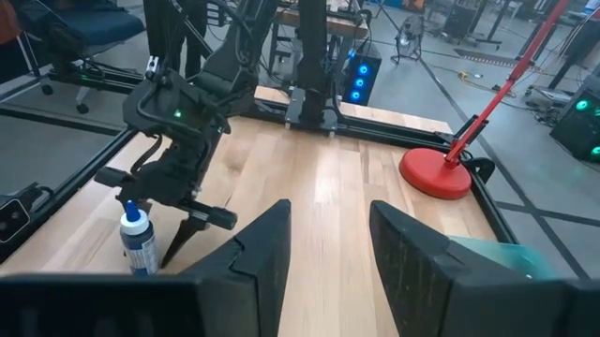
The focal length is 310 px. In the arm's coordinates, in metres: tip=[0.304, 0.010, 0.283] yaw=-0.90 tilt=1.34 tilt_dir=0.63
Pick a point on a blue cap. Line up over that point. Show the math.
Blue cap: pixel (132, 213)
Going straight down, the gripper lands: below the picture
Offset right in the picture ≈ -0.166 m
Offset up in the picture ≈ 0.172 m
Picture right, in the arm's axes = (cos(yaw), sin(yaw)) = (cos(-0.90), sin(-0.90)) = (0.622, -0.783)
Picture up, in the arm's axes = (-sin(yaw), cos(yaw)) = (0.783, 0.622)
Move = offset right × picture right + offset up × picture up = -0.166 × (0.622, -0.783) + 0.172 × (0.783, 0.622) = (0.031, 0.237) m
Goal = tip + move = (0.304, 0.010) + (0.031, 0.237) = (0.335, 0.247) m
Distance to move = √(0.031² + 0.237²) = 0.239 m
Lined up to begin with (within 0.02 m)? 0.239 ≥ 0.02, so no
